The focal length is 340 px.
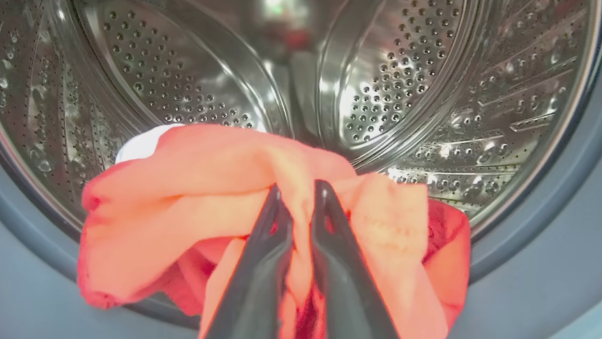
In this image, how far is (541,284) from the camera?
0.151 m

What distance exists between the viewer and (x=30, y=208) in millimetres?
208

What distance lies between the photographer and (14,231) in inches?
7.51

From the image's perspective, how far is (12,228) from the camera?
190mm

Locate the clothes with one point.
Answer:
[169, 199]

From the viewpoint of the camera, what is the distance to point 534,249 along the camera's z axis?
0.158 m

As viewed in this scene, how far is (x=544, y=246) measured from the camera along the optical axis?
0.154m

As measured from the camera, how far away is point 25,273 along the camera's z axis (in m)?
0.183

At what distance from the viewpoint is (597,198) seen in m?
0.135
